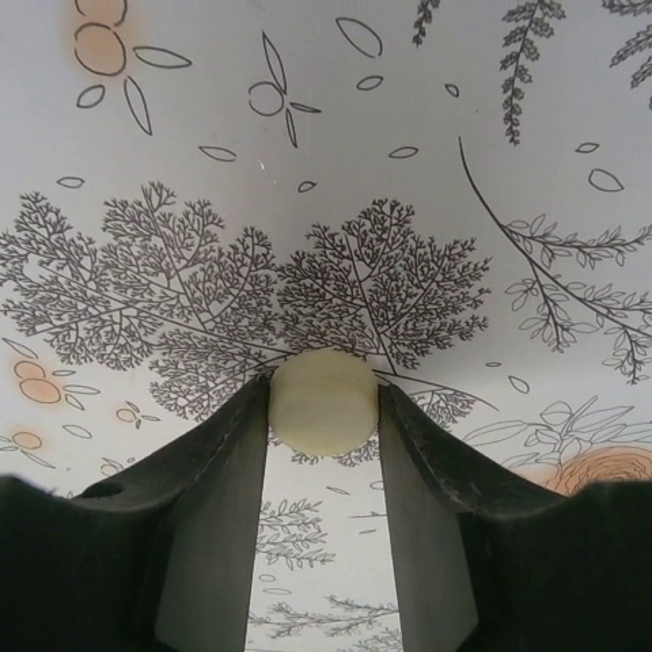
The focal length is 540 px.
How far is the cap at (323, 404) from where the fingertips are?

I'd put it at 0.013m.

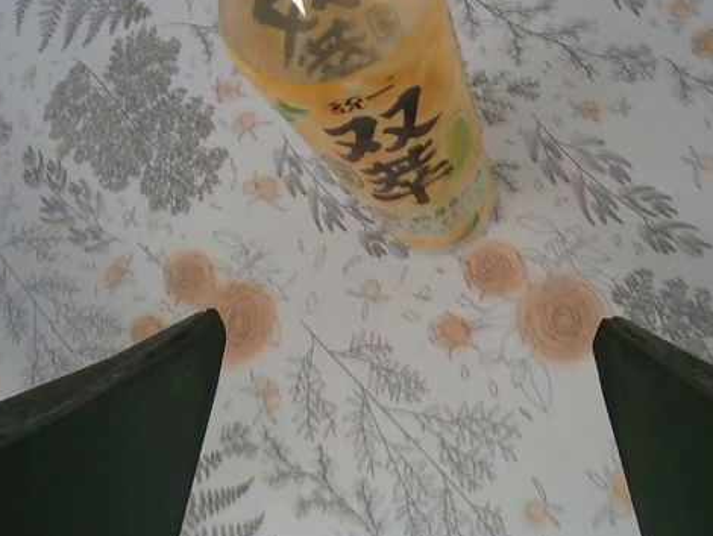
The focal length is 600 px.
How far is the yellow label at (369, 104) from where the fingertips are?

I'd put it at 0.061m.

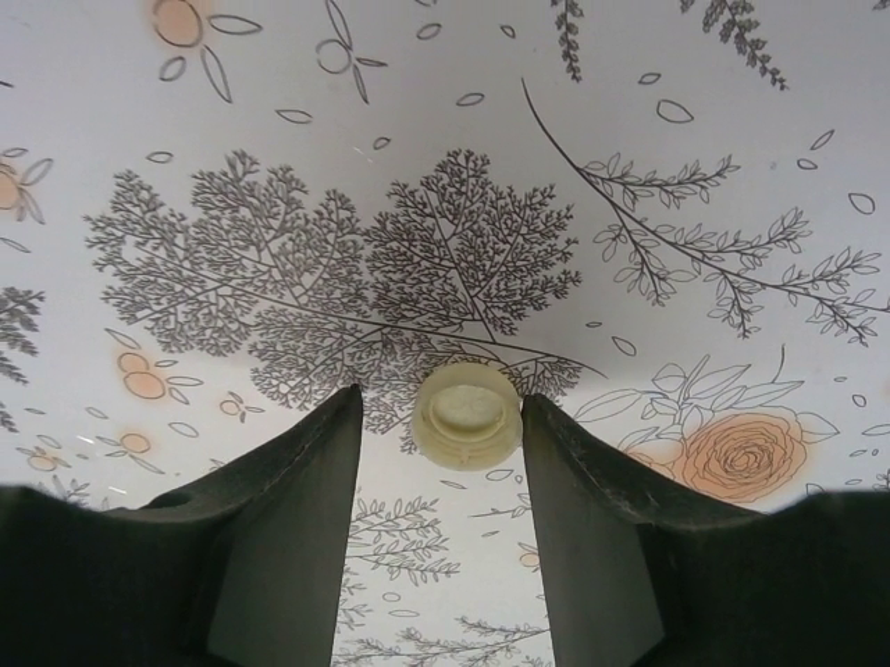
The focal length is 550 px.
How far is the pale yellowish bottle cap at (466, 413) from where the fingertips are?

I'd put it at 0.008m.

